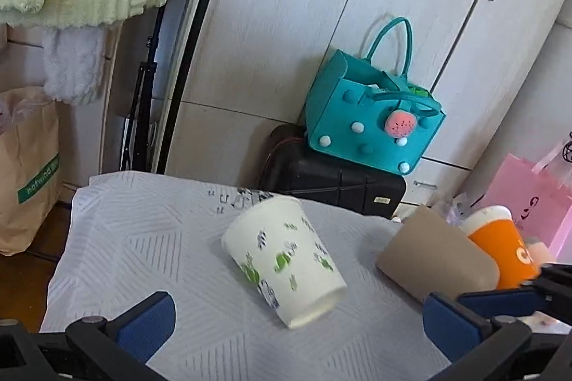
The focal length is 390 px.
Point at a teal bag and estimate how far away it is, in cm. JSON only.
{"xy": [368, 118], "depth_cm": 81.9}
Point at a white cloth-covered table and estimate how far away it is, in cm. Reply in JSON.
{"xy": [166, 248], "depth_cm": 28.8}
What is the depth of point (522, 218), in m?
0.97
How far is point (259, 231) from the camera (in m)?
0.27
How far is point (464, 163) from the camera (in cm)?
124.6
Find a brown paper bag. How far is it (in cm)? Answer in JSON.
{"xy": [4, 175], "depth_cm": 66.5}
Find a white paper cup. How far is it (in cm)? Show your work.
Location: (284, 262)
Edge pixels: (250, 282), (321, 239)
Size in the image = sqrt((321 - 250)^2 + (282 - 239)^2) = 83 px
Real size ≈ 5.9 cm
Distance from the camera = focal length * real size / size in the image = 390 * 5.9 / 83 = 27.7 cm
